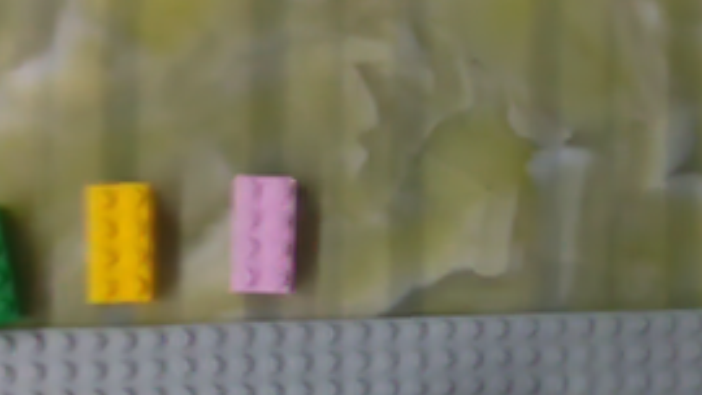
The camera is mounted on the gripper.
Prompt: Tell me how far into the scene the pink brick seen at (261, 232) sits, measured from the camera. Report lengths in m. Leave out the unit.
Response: 0.319

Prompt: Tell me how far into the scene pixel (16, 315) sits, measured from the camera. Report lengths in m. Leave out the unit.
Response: 0.314

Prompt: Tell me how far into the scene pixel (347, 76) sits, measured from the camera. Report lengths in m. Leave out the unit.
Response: 0.332

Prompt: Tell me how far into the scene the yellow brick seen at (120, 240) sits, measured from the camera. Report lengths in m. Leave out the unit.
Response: 0.317

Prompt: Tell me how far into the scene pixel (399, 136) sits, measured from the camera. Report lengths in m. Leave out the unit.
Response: 0.331

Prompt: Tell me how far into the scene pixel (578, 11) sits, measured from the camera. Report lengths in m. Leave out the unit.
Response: 0.336

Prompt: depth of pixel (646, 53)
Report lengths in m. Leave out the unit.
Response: 0.335

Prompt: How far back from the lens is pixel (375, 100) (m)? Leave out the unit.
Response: 0.332

